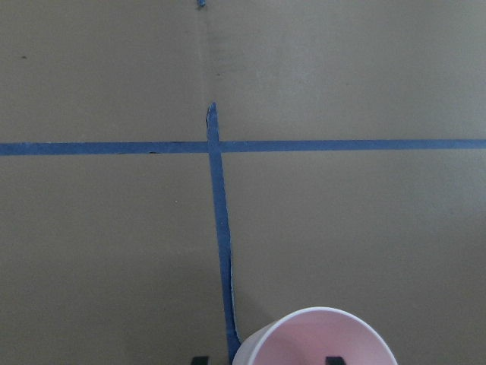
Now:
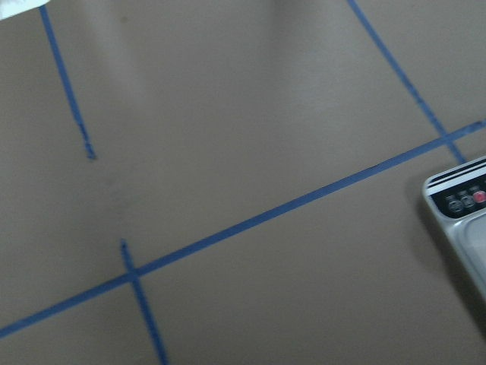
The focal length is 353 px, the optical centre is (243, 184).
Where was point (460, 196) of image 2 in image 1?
out of view
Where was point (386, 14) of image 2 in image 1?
out of view
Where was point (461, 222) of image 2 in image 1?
out of view
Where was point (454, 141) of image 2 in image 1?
out of view
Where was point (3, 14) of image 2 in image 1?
out of view
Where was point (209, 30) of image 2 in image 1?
out of view
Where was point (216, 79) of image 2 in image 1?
out of view
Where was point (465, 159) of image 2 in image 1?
out of view
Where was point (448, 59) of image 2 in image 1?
out of view
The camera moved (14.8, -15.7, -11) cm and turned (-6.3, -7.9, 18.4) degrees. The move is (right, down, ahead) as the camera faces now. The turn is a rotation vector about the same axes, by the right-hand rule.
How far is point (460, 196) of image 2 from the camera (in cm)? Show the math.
Match in image 1: out of view, so can't triangulate
Depth by eye ≈ 37.8 cm
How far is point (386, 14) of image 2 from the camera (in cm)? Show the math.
Match in image 1: out of view, so can't triangulate
Depth by eye ≈ 47.5 cm
